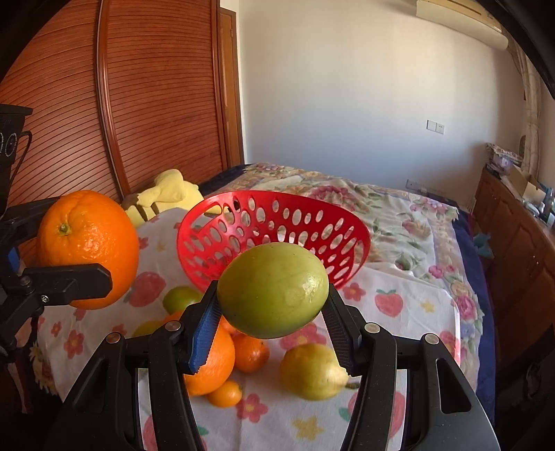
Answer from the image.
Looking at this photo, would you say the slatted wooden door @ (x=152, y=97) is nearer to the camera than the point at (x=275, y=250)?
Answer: no
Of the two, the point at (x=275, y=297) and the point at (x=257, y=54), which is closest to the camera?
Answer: point at (x=275, y=297)
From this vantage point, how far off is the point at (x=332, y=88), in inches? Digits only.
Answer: 61
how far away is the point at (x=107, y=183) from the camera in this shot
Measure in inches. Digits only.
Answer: 27
